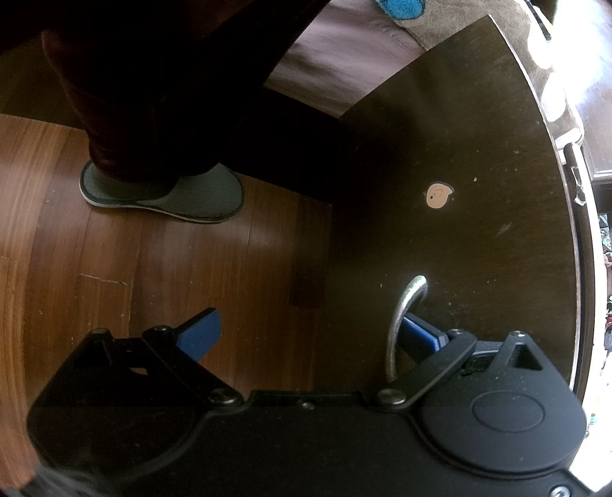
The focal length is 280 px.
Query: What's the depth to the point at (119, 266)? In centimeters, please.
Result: 37.1
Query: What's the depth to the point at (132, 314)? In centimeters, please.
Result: 37.2
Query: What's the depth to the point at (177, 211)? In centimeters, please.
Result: 41.2
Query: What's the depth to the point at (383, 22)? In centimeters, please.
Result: 20.5
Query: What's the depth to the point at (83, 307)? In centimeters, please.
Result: 32.9
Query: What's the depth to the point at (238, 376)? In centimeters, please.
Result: 45.7
